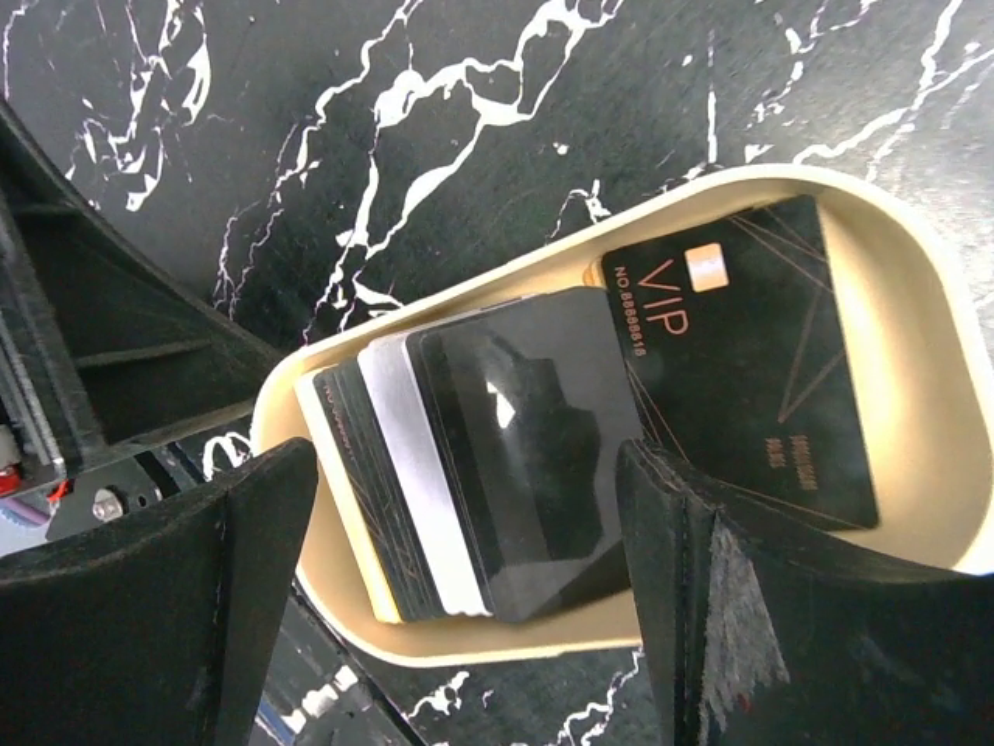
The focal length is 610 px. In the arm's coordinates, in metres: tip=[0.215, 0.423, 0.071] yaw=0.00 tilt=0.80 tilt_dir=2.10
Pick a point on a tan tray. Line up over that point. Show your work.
Tan tray: pixel (920, 364)
Where the gripper would land: (498, 427)
Error right in the image ≈ 0.097 m
Error up in the image ≈ 0.024 m
Image right, in the arm's axes = (cos(yaw), sin(yaw)) = (cos(0.00), sin(0.00)) = (1.000, 0.000)
Image up, in the arm's axes = (-sin(yaw), cos(yaw)) = (0.000, 1.000)
Move = error right × image right + error up × image up = 0.097 × (1.000, 0.000) + 0.024 × (0.000, 1.000) = (0.097, 0.024) m
New position = tip + move = (0.215, 0.423) + (0.097, 0.024) = (0.312, 0.447) m
Distance to move = √(0.097² + 0.024²) = 0.100 m
Lined up before moving (within 0.02 m)? 0.100 ≥ 0.02, so no
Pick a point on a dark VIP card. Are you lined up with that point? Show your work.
Dark VIP card: pixel (722, 306)
Where the gripper would land: (498, 427)
Error right in the image ≈ 0.053 m
Error up in the image ≈ 0.034 m
Image right, in the arm's axes = (cos(yaw), sin(yaw)) = (cos(0.00), sin(0.00)) = (1.000, 0.000)
Image up, in the arm's axes = (-sin(yaw), cos(yaw)) = (0.000, 1.000)
Move = error right × image right + error up × image up = 0.053 × (1.000, 0.000) + 0.034 × (0.000, 1.000) = (0.053, 0.034) m
New position = tip + move = (0.215, 0.423) + (0.053, 0.034) = (0.268, 0.457) m
Distance to move = √(0.053² + 0.034²) = 0.063 m
Lined up (within 0.02 m)? 0.063 ≥ 0.02, so no
